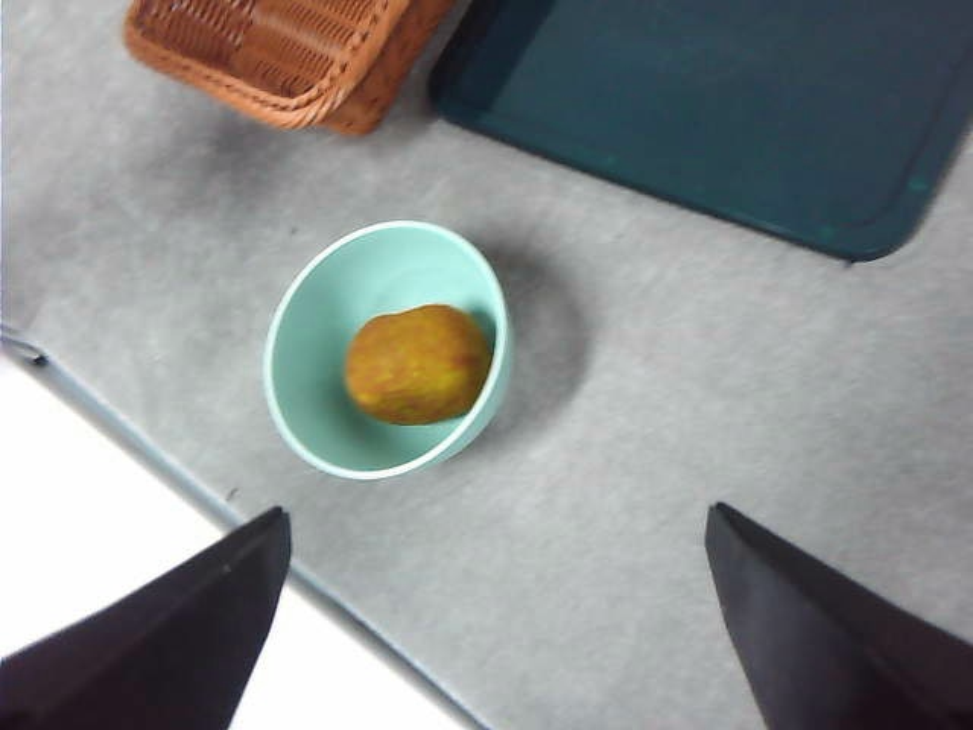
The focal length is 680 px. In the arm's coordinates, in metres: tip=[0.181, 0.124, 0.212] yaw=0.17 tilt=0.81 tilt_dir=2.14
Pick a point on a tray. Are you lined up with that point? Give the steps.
Tray: at (715, 107)
Where the gripper would land if lowered straight down: (667, 584)
Error right in the image ≈ 0.042 m
Error up in the image ≈ 0.222 m
Image right, in the arm's axes = (cos(yaw), sin(yaw)) = (cos(0.17), sin(0.17)) = (0.986, 0.169)
Image up, in the arm's axes = (-sin(yaw), cos(yaw)) = (-0.169, 0.986)
Move = error right × image right + error up × image up = 0.042 × (0.986, 0.169) + 0.222 × (-0.169, 0.986) = (0.004, 0.226) m
Goal = tip + move = (0.181, 0.124) + (0.004, 0.226) = (0.185, 0.350) m
Distance to move = √(0.004² + 0.226²) = 0.226 m
Lined up (within 0.02 m)? 0.226 ≥ 0.02, so no
